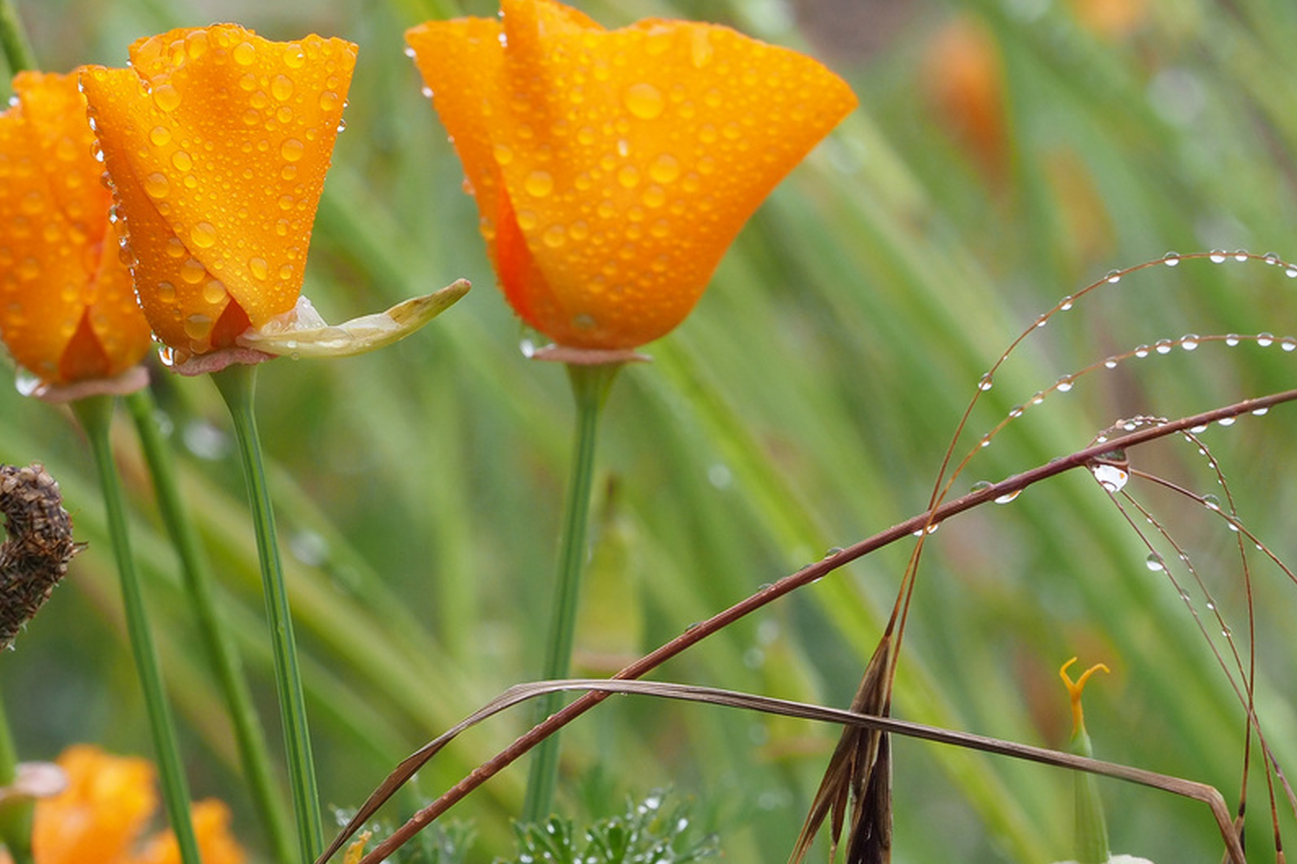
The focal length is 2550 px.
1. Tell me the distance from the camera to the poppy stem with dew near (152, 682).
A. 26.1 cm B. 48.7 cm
A.
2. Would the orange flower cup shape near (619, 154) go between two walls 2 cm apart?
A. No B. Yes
A.
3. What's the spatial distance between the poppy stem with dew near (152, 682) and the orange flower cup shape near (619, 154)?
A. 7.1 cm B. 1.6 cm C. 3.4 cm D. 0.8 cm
A.
